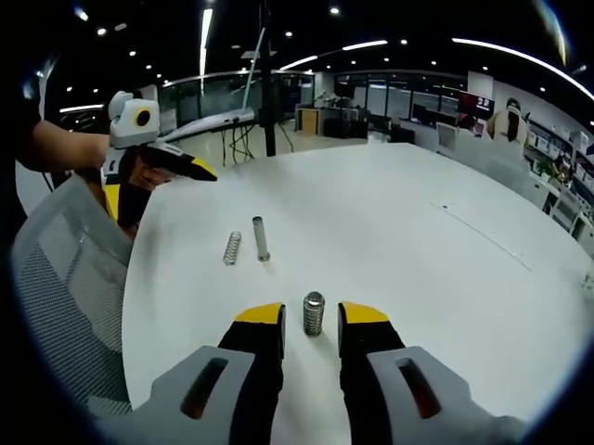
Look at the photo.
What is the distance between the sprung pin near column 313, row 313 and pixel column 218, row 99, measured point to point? 5.84 m.
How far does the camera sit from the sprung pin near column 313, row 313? 0.14 m.
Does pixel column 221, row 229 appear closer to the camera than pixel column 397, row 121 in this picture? Yep.
